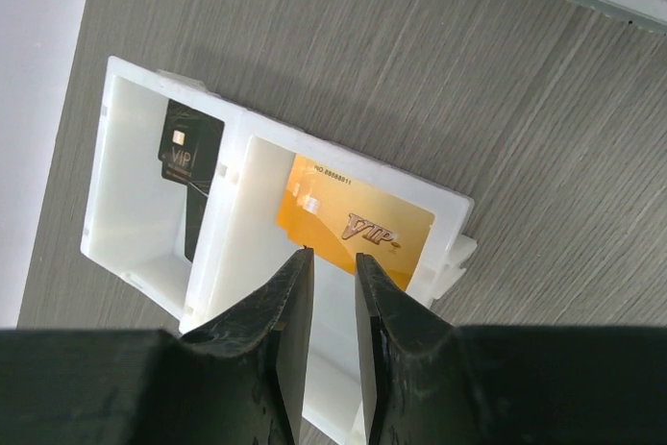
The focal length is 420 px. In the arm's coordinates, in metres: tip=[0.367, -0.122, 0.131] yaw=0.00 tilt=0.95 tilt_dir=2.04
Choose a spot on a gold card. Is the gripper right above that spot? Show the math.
Gold card: at (340, 216)
Going straight down, the gripper lands at: (410, 240)
Error right in the image ≈ -0.041 m
Error up in the image ≈ 0.010 m
Image right, in the arm's axes = (cos(yaw), sin(yaw)) = (cos(0.00), sin(0.00)) = (1.000, 0.000)
Image up, in the arm's axes = (-sin(yaw), cos(yaw)) = (0.000, 1.000)
Move = error right · image right + error up · image up = -0.041 · (1.000, 0.000) + 0.010 · (0.000, 1.000) = (-0.041, 0.010) m
Target = tip + move = (0.367, -0.122) + (-0.041, 0.010) = (0.326, -0.112) m
Length of the move = √((-0.041)² + 0.010²) = 0.042 m
Lined up (within 0.02 m)? 0.042 ≥ 0.02, so no
